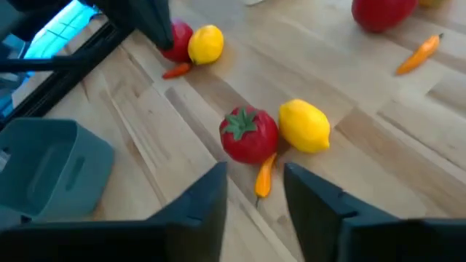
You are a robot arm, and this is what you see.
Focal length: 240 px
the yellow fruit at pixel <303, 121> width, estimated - 5.3 cm
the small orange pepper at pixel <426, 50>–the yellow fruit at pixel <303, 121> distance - 16.3 cm
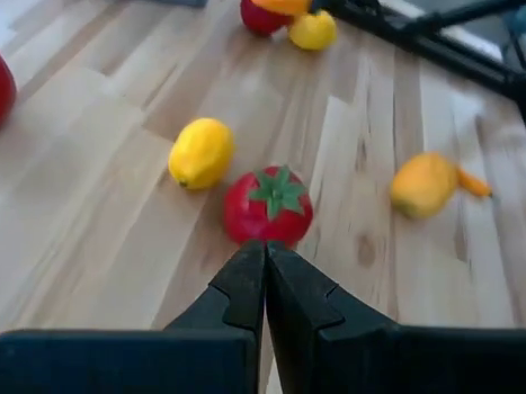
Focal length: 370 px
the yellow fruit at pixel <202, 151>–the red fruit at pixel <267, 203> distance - 7.0 cm
